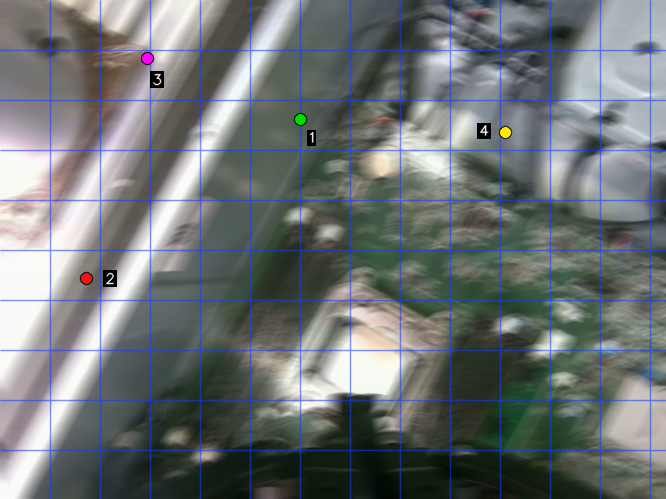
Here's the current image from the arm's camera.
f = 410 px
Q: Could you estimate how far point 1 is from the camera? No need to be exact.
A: 20 centimeters
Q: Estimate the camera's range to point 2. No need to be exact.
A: 11 centimeters
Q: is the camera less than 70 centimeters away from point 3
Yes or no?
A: yes
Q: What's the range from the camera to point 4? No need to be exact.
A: 27 centimeters
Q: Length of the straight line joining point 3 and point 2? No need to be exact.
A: 24 centimeters
